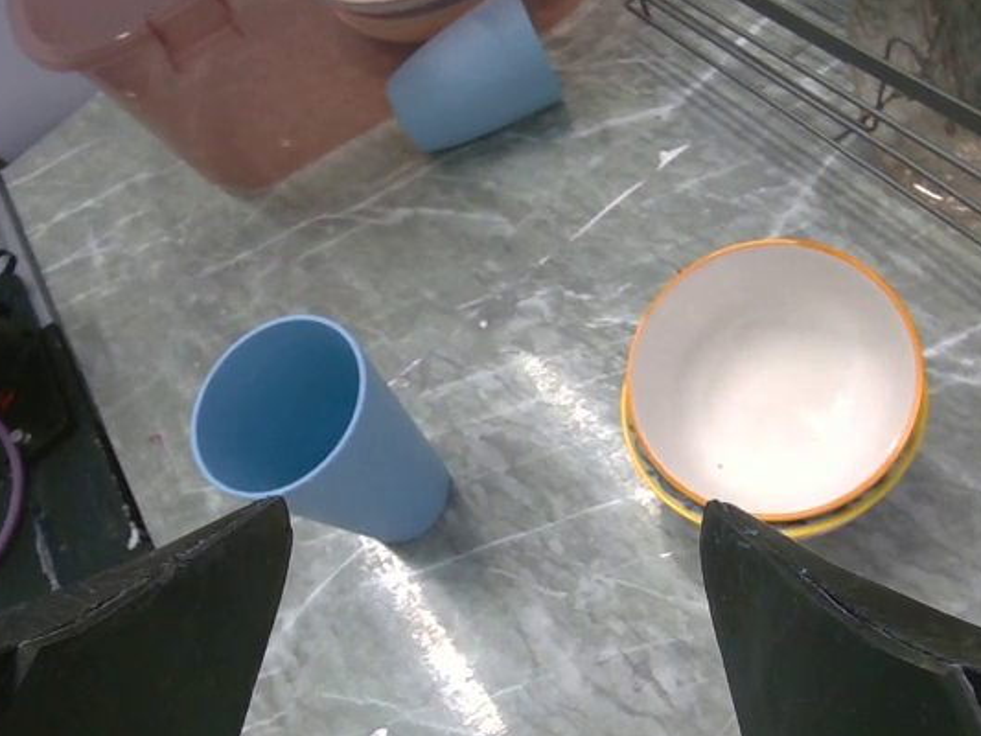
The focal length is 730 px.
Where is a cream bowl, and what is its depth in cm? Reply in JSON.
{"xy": [775, 378], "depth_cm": 31.1}
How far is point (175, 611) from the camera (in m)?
0.10
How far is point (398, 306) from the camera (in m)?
0.48
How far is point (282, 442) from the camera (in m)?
0.37
